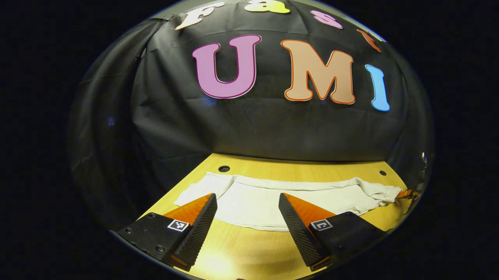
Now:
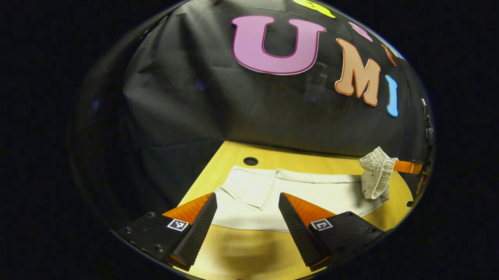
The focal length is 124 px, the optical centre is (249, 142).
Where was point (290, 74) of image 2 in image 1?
[242, 94]
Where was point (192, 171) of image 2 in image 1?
hidden
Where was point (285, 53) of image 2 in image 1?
[232, 77]
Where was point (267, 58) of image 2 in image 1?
[221, 85]
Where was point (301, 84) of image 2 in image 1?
[253, 101]
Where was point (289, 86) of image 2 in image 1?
[243, 105]
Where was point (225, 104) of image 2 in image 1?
[202, 126]
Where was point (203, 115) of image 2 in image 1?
[190, 135]
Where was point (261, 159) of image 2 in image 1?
[233, 167]
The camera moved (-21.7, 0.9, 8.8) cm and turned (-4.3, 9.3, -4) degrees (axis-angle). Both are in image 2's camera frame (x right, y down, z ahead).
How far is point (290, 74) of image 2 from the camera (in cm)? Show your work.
In image 1: (242, 94)
Lens distortion: too large to triangulate
Depth by eye ≈ 33.5 cm
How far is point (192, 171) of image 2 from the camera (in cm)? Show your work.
In image 1: hidden, so can't triangulate
Depth by eye ≈ 53.0 cm
